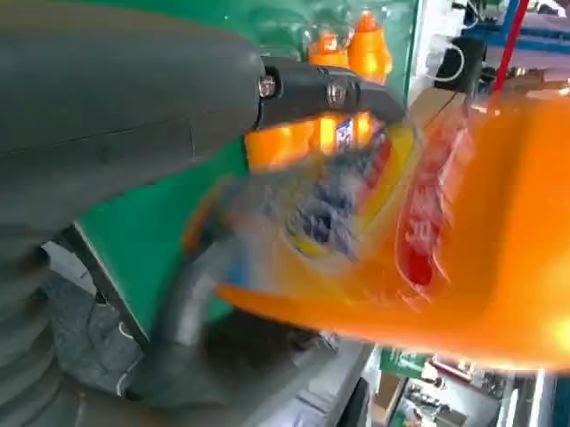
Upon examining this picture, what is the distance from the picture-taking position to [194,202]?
0.375 meters

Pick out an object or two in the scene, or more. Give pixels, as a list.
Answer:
- bottle (494, 239)

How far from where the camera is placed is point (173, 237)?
1.199ft

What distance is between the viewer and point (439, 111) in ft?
2.689

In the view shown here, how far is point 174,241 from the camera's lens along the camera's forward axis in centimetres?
36.9

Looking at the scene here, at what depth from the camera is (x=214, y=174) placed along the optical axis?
385 millimetres

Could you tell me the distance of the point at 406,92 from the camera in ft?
2.558

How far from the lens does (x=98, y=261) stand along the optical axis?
311mm

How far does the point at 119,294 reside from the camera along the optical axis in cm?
33.6
